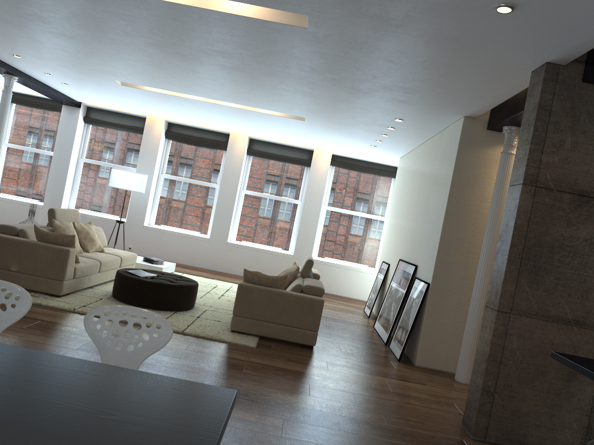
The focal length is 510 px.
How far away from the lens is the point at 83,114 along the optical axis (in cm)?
1128

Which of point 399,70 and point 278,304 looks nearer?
point 399,70

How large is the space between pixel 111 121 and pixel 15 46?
4.41 m

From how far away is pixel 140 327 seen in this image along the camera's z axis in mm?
5380

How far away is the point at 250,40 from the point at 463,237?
328cm

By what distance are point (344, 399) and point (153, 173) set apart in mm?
8003

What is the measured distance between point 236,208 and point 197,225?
0.95 meters

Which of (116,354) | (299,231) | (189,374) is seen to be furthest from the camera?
(299,231)

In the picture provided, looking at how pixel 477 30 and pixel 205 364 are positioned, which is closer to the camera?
pixel 477 30

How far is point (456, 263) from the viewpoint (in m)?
6.04

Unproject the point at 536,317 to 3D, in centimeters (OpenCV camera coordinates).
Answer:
(186, 74, 399)

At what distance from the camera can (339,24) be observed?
406 cm

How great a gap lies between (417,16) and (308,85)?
8.21 feet

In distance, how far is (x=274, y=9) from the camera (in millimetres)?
4280

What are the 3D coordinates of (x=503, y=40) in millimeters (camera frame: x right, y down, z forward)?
(1506, -1333, 3758)

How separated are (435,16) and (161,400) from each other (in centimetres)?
310

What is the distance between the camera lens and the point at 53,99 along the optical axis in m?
10.7

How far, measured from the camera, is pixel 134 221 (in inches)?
437

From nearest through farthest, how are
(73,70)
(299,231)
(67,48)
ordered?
(67,48), (73,70), (299,231)

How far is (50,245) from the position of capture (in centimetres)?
589

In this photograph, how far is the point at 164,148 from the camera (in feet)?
37.5

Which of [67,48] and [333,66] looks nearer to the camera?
[333,66]

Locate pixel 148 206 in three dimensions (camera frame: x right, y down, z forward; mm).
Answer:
(-3219, -346, 11173)
